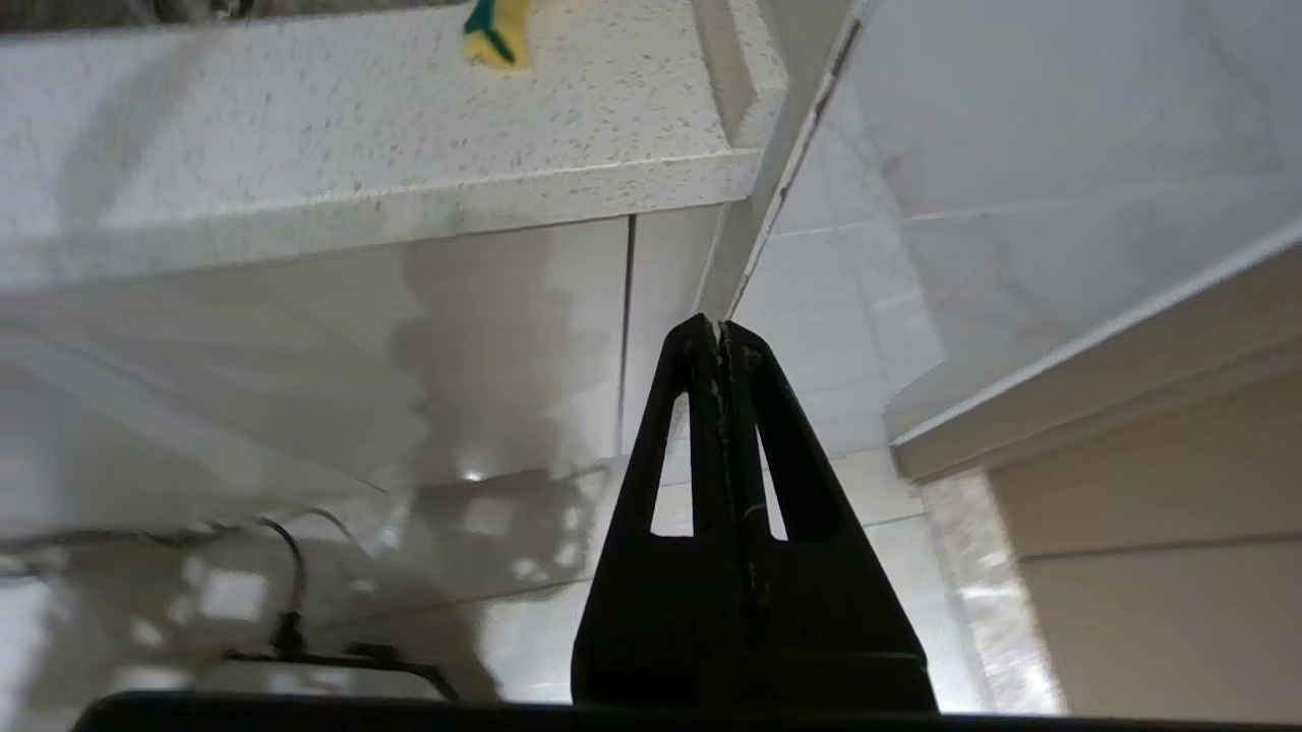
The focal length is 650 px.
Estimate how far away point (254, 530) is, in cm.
94.0
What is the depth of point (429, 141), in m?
0.289
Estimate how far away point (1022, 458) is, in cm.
83.3
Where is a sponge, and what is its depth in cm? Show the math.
Pixel: (499, 54)
Opposite edges: (466, 35), (526, 35)
Apparent size = 526 - 466 = 60 px
Actual size ≈ 2.7 cm
Depth = focal length × actual size / apparent size = 650 × 2.7 / 60 = 29.3 cm
